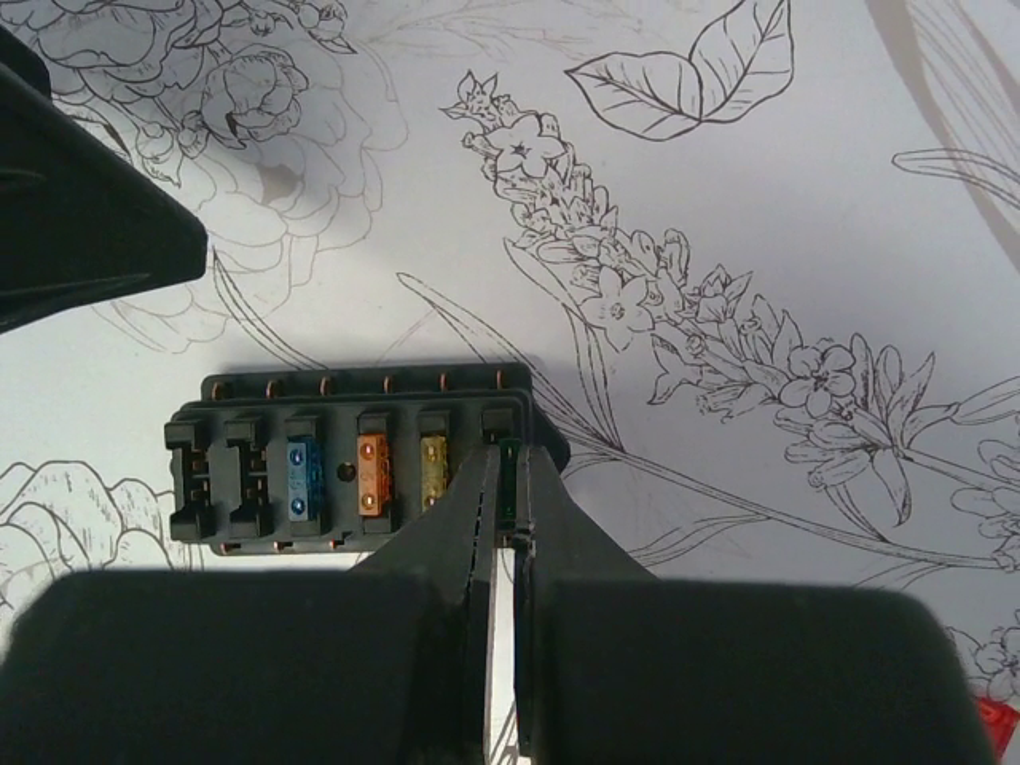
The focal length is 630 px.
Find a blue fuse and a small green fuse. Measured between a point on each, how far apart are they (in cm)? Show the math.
Blue fuse: at (306, 490), depth ≈ 15.7 cm
Small green fuse: at (434, 445), depth ≈ 15.6 cm
Offset in the image plane ≈ 3.4 cm
Depth offset = 15.7 - 15.6 = 0.1 cm
Straight-line distance = sqrt(offset in the image plane^2 + depth offset^2) = sqrt(3.4^2 + 0.1^2) = 3.4 cm
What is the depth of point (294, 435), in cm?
16.1
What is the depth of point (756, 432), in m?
0.182
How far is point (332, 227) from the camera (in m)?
0.184
